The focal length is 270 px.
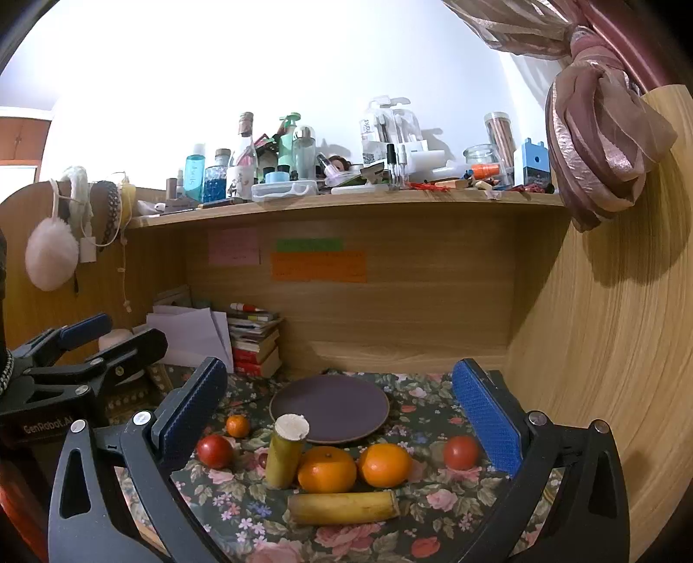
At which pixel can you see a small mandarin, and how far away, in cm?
(237, 425), 33.5 cm

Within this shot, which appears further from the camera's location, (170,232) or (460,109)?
(170,232)

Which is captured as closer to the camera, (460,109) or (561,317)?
(561,317)

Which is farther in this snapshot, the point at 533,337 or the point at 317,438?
the point at 533,337

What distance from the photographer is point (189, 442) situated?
0.219 feet

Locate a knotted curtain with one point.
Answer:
(602,143)

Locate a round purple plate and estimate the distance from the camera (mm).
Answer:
(329, 407), 423 mm

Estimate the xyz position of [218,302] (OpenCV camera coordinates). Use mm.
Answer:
(-301, 38, 622)

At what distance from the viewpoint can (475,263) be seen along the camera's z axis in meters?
0.481

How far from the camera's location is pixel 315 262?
55.4 centimetres

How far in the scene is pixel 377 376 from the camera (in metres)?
0.532

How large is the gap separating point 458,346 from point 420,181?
0.357 metres

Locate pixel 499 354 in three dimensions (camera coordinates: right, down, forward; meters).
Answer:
(0.350, 0.145, 0.495)

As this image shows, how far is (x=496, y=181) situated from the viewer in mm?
295

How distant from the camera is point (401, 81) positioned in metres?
0.451

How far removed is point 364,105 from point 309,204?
0.987ft

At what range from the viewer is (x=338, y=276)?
0.548 metres

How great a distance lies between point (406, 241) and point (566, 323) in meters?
0.331

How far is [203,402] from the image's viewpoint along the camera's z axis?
0.264 ft

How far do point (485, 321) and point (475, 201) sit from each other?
315 mm
